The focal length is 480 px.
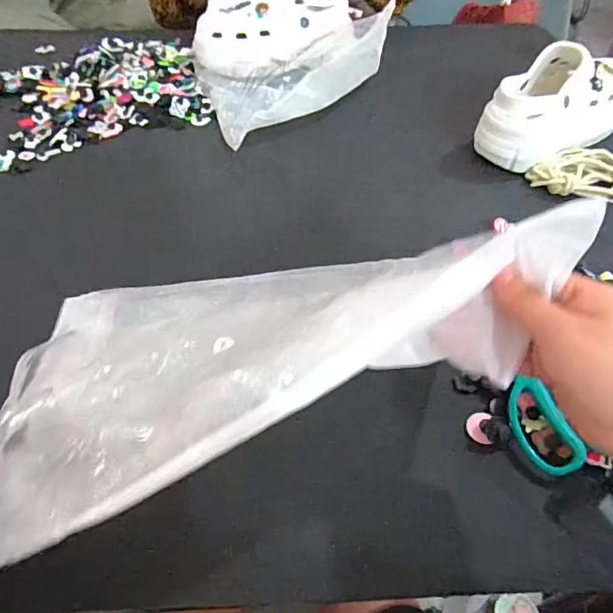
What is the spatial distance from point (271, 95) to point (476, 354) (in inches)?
19.56

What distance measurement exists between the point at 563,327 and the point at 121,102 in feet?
2.339

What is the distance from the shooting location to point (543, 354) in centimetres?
25.5

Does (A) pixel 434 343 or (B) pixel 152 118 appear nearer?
(A) pixel 434 343

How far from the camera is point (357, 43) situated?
2.155 ft

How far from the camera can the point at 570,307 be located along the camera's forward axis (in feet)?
0.850

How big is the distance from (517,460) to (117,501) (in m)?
0.285

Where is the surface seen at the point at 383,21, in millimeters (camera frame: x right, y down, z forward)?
(107, -392, 664)

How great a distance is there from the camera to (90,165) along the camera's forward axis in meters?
0.649

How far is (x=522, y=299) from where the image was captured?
26.5 cm

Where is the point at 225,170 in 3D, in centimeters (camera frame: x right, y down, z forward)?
(-10.4, -17.4, 62.3)

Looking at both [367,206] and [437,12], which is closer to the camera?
[367,206]

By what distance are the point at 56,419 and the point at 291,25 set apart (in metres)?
0.691

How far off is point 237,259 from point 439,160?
31.0 cm

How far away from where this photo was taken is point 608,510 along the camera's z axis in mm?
234

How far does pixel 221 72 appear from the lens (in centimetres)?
76.1

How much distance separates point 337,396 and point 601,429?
0.650ft

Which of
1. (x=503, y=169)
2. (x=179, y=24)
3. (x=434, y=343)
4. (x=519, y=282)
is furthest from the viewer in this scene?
(x=179, y=24)

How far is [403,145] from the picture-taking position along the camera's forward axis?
0.664m

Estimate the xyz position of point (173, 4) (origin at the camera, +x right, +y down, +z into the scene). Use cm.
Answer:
(-26.8, -60.8, 98.6)

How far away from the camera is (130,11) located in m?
2.384

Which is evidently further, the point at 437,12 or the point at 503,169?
the point at 437,12

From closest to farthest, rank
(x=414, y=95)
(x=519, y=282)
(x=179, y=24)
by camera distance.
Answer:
(x=519, y=282), (x=414, y=95), (x=179, y=24)
